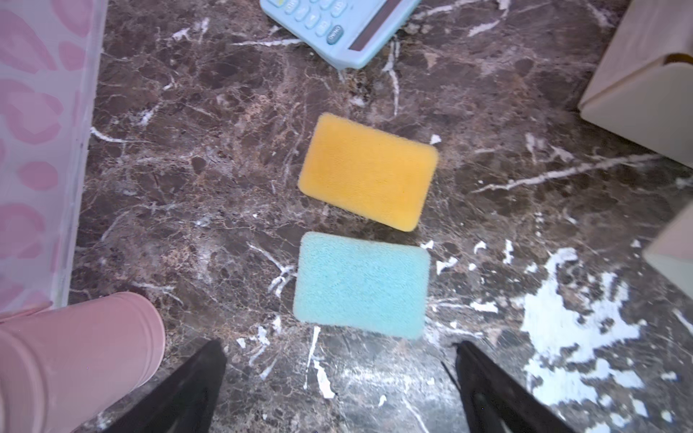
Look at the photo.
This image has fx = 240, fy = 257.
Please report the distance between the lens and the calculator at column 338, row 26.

217 mm

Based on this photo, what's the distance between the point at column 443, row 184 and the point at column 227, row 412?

290 mm

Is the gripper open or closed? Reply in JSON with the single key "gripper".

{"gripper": "open"}

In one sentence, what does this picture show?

Two rectangular sponges, one orange-yellow and one light teal, lie on a dark marbled surface with a light blue calculator and other objects around the edges.

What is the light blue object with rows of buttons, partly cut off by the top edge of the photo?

A calculator

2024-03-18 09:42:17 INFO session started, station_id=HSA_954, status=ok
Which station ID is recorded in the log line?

The station ID is HSA_954.

